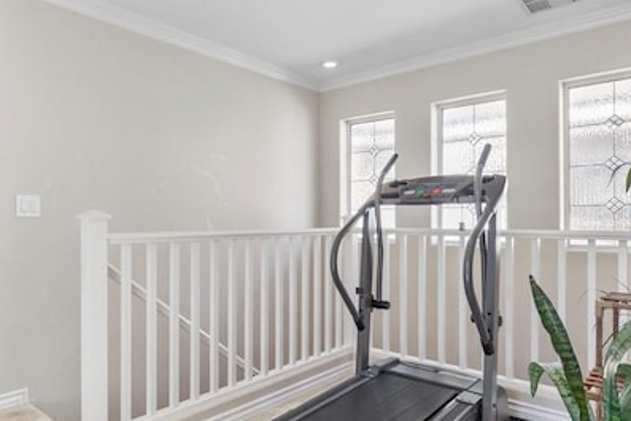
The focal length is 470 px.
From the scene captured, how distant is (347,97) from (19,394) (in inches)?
148

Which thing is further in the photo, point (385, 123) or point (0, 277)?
point (385, 123)

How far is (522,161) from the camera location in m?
3.75

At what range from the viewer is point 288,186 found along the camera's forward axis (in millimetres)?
4585

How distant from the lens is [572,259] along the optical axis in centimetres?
354

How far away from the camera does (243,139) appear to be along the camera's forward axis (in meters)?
4.11

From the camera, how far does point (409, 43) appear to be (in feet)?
12.8

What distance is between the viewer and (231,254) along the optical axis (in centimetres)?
252

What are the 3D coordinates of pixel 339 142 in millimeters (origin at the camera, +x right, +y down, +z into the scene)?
(223, -702, 4875)

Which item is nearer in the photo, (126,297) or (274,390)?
(126,297)

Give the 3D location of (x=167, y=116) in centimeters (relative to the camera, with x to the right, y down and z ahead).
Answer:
(-113, -71, 346)

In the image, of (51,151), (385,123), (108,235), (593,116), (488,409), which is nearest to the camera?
(108,235)

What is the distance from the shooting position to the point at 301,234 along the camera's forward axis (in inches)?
120

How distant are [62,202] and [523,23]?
11.2ft

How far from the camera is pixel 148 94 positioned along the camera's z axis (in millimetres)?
3320

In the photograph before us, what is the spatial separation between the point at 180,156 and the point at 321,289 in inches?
60.0

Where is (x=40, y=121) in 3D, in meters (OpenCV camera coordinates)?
(-1.68, -0.54, 2.69)

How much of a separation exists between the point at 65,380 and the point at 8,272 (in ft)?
2.60

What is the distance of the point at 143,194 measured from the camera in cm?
328

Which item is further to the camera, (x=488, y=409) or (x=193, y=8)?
(x=193, y=8)

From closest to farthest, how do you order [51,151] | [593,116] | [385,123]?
[51,151] < [593,116] < [385,123]

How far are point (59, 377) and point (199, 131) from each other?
6.74 feet

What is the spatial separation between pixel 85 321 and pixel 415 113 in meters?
3.31
